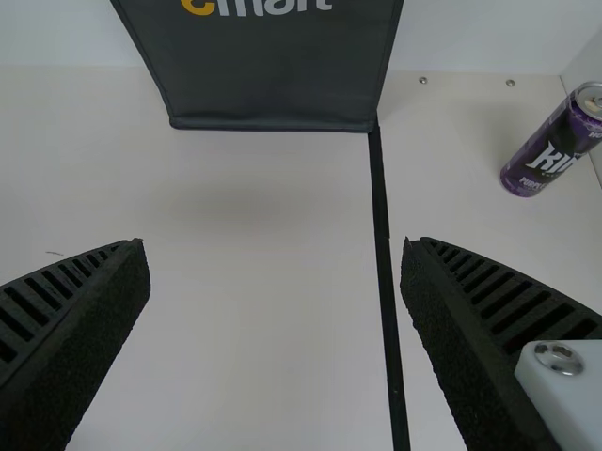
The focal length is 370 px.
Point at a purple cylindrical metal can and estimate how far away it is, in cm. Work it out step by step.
Position in the image: (571, 132)
Endpoints: (542, 124), (577, 159)
Span in the image = √((577 - 542)² + (159 - 124)²) = 49 px
Real span ≈ 5.4 cm
Distance from the camera = focal length × real span / span in the image = 370 × 5.4 / 49 = 40.8 cm
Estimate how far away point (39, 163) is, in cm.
50.9
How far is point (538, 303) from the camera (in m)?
0.080
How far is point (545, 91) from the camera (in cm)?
58.5
